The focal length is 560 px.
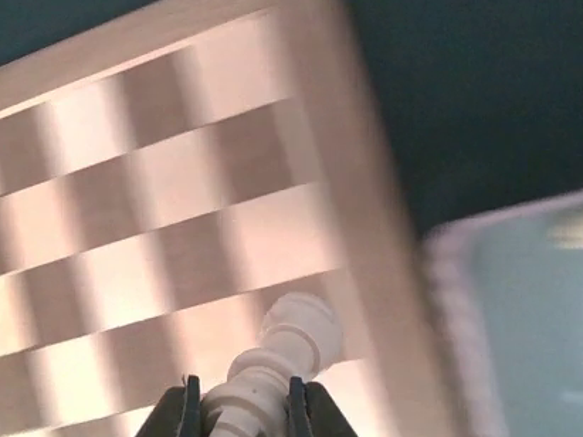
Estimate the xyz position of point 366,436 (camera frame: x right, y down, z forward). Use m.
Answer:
(0.025, 0.072, 0.187)

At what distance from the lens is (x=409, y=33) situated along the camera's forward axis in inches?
8.45

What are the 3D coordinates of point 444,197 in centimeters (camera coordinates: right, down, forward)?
(5.5, -0.7, 21.0)

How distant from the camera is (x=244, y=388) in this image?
3.48 inches

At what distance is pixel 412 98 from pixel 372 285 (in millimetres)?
74

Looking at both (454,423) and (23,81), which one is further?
(23,81)

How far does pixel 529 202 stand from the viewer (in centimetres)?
20.7

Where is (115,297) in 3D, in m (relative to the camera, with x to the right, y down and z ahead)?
(-0.065, 0.029, 0.200)

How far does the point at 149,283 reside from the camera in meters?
0.199

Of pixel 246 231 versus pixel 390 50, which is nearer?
pixel 246 231

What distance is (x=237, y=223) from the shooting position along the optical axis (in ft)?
0.641

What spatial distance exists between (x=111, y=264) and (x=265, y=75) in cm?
8.9

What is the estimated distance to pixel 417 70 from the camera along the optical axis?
21.4 centimetres

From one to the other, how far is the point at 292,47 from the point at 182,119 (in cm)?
4.7

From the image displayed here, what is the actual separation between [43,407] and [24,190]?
84 mm

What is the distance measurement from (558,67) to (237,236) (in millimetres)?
128

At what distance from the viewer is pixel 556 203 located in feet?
0.646

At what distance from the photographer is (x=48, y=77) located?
207 millimetres

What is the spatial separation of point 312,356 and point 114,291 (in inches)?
4.09

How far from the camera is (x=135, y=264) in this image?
0.200 metres
